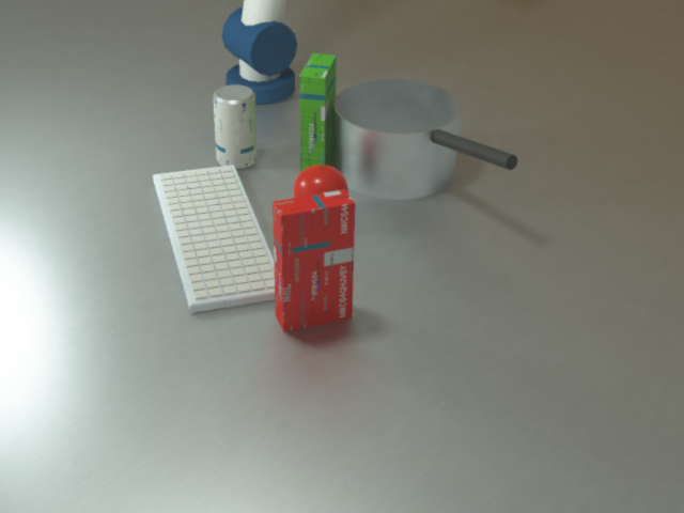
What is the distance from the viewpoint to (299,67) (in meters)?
2.02

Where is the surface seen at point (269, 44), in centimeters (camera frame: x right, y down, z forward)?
(-12.7, -37.3, 182.7)

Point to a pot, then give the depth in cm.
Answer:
(400, 153), 156.0 cm

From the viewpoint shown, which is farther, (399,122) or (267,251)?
(399,122)

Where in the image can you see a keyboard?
(215, 238)

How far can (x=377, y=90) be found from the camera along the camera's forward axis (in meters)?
1.71

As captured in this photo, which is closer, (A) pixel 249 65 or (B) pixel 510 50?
(A) pixel 249 65

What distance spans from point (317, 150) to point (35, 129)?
0.52 metres

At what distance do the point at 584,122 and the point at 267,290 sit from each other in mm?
754

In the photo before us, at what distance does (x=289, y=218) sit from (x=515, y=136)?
0.68m

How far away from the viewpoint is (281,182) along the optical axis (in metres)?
1.65

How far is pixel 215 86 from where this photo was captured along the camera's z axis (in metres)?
1.94

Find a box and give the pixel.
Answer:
(317, 110)

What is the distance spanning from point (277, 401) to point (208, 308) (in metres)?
0.20

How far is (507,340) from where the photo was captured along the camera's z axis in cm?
132.0

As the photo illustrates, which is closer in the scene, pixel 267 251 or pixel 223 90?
pixel 267 251

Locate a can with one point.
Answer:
[235,126]

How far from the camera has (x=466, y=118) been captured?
6.058 ft

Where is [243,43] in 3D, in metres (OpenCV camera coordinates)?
(-0.174, -0.375, 1.830)

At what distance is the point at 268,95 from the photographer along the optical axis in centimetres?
186.8

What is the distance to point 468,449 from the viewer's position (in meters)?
1.16
